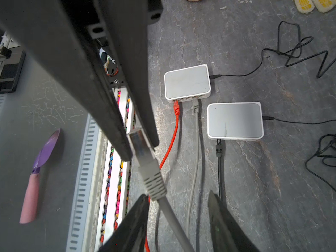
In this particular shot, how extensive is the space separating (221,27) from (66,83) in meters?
0.412

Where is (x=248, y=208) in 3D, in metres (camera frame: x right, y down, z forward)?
(0.148, 0.141, 0.254)

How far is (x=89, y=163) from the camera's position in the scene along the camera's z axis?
0.366 meters

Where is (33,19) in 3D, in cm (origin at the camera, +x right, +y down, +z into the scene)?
(-4.1, -3.0, 4.5)

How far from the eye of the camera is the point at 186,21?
0.384 meters

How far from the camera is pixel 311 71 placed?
0.891 feet

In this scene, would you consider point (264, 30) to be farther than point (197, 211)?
Yes

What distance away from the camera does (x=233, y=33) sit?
0.338m

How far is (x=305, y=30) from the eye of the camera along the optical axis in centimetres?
29.2

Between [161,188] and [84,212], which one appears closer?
[161,188]

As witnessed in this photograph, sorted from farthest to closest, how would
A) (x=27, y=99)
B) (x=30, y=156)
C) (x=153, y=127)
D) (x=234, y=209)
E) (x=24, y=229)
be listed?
1. (x=27, y=99)
2. (x=30, y=156)
3. (x=24, y=229)
4. (x=234, y=209)
5. (x=153, y=127)

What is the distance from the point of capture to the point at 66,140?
0.400 metres

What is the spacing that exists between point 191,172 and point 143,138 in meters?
0.233

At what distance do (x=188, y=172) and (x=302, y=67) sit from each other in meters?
0.322

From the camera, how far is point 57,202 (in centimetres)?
36.5

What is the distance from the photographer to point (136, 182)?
1.056ft

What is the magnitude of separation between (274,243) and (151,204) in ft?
0.743
